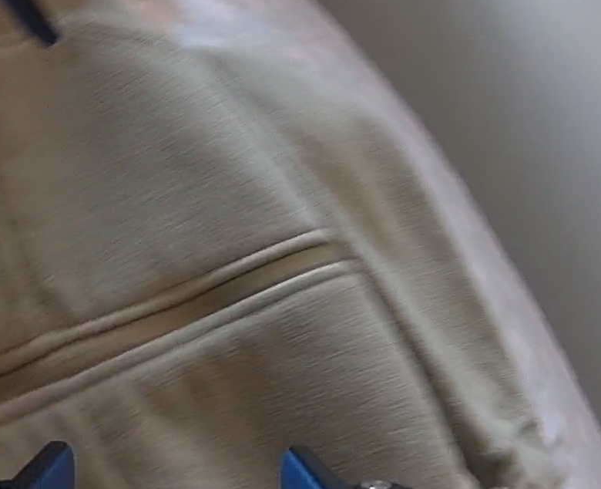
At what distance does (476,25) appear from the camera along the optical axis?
1.850 m

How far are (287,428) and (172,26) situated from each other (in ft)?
1.707

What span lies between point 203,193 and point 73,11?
123mm

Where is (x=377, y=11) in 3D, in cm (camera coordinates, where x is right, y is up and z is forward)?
(31.2, 85.3, 200.5)

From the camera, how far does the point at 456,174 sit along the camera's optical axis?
1.928m

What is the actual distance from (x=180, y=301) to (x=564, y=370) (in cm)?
101.2

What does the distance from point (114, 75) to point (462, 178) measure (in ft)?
5.880

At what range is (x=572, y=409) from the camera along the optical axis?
37.11 inches

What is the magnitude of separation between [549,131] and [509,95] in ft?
0.584

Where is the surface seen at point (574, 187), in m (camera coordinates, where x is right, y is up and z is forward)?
(0.908, 0.209, 1.750)

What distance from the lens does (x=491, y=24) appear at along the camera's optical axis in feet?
5.985

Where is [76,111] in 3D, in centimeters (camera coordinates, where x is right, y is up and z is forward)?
(-9.8, 6.2, 24.3)

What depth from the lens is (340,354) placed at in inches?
9.08

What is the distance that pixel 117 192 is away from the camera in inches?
9.23

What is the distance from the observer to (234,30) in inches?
29.40

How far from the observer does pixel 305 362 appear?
0.746ft

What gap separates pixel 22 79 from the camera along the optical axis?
241 mm

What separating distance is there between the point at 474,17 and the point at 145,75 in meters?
1.878
